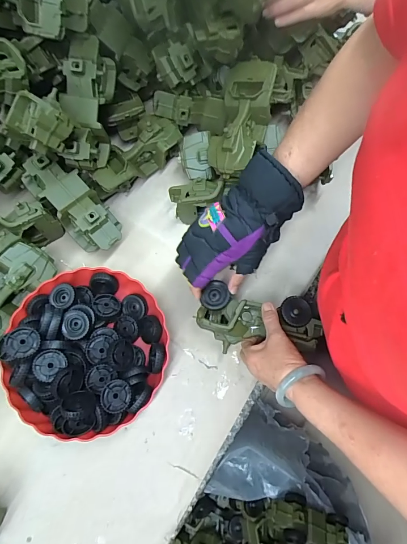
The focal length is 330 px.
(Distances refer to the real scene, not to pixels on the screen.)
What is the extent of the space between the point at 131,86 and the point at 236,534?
983 mm

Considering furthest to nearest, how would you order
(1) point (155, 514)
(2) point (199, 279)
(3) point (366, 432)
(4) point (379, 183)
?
(1) point (155, 514) > (2) point (199, 279) > (3) point (366, 432) > (4) point (379, 183)

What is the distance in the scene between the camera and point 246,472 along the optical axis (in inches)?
29.21

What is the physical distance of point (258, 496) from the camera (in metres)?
0.74

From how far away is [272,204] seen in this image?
39.3 centimetres

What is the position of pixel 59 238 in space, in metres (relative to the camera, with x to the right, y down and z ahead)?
(-0.258, -0.059, 0.597)

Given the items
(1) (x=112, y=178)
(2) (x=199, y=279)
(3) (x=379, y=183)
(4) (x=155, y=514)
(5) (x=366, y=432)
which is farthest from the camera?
(1) (x=112, y=178)

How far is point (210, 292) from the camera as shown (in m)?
0.48

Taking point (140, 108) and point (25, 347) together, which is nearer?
point (25, 347)

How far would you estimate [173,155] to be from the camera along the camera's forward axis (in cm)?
62.2

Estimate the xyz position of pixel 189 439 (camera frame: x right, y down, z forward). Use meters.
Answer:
(-0.021, 0.249, 0.495)

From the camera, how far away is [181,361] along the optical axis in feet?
1.74

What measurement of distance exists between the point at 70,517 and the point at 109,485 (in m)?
0.07

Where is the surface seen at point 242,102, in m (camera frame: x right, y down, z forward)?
(0.062, -0.266, 0.523)

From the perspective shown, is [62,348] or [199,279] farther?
[62,348]

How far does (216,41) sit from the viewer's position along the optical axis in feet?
1.48

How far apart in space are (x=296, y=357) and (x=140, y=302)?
258 millimetres

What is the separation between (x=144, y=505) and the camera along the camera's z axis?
47.2 centimetres

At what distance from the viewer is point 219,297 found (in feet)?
1.57

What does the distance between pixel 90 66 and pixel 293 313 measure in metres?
0.47

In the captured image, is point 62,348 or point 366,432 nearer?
point 366,432

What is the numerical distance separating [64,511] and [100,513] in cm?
5.3

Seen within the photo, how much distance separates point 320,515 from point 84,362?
645 mm
